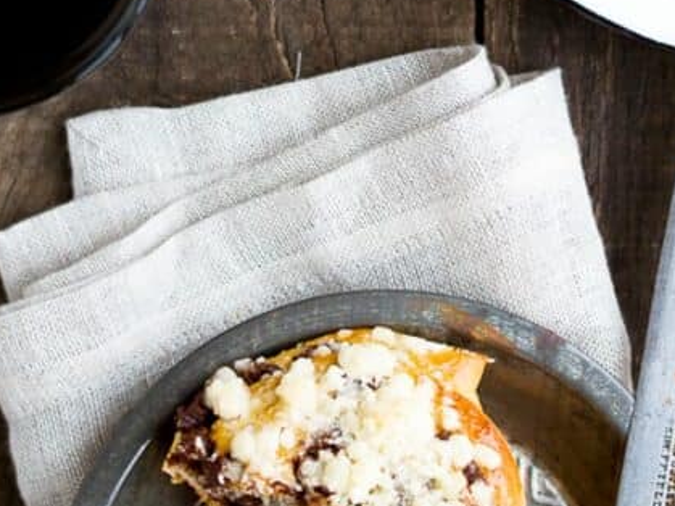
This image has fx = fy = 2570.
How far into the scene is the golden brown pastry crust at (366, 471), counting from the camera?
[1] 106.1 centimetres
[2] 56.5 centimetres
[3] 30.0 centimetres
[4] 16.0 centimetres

[2]

